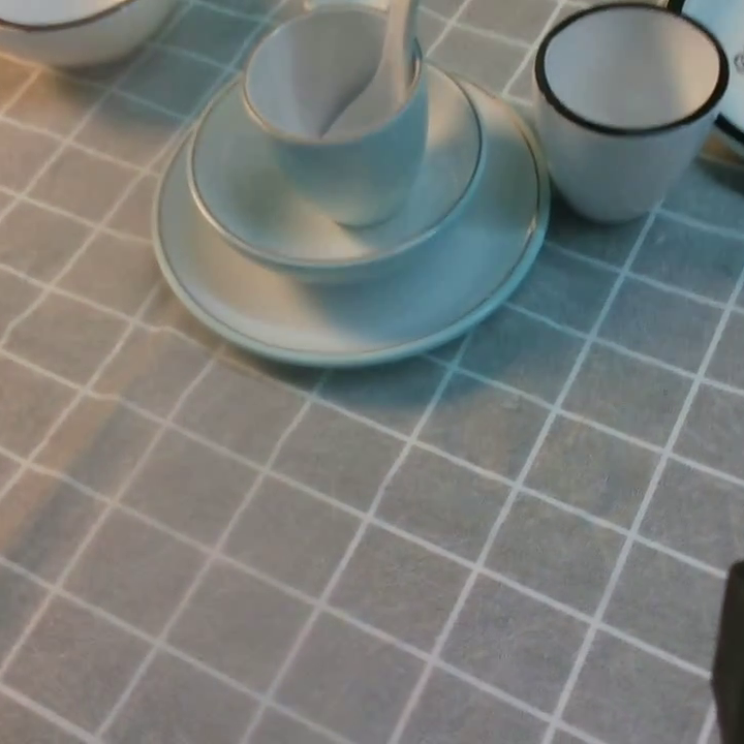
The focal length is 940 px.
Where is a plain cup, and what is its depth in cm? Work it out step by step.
Location: (631, 73)
Edges: (535, 81), (704, 141)
Apparent size = √((704 − 535)² + (141 − 81)²) = 179 px
Actual size ≈ 7.2 cm
Distance from the camera = focal length × actual size ÷ apparent size = 940 × 7.2 ÷ 179 = 37.8 cm
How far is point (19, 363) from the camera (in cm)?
41.6
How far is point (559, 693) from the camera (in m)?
0.337
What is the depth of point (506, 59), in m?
0.491
